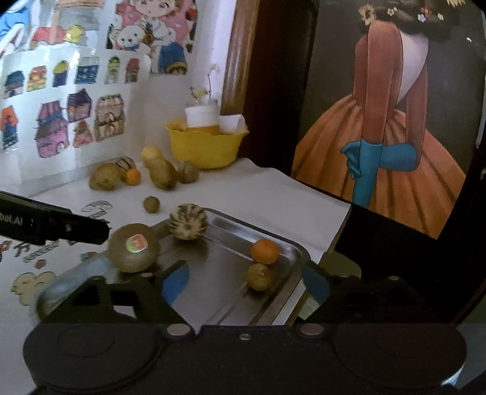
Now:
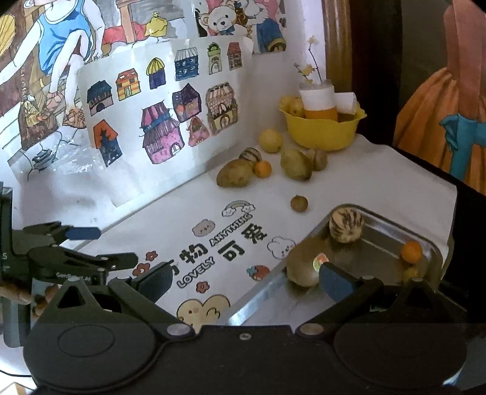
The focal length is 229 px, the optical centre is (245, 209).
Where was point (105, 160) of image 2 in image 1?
[4, 143]
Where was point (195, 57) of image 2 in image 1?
[96, 66]
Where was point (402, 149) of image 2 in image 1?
[300, 180]
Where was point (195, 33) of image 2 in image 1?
[102, 45]
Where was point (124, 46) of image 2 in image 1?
[45, 45]
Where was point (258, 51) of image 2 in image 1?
[157, 71]
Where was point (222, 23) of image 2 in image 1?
[130, 40]
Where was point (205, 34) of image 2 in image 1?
[111, 47]
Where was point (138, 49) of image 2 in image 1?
[53, 50]
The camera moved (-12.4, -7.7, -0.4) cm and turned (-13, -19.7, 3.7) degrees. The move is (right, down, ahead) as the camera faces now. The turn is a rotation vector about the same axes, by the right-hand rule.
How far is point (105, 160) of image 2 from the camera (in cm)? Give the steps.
In image 1: (4, 143)
Lens distortion: too large to triangulate
Depth ≈ 34.1 cm
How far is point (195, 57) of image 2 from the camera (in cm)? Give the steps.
In image 1: (96, 66)
Lens distortion: too large to triangulate
Depth ≈ 35.3 cm
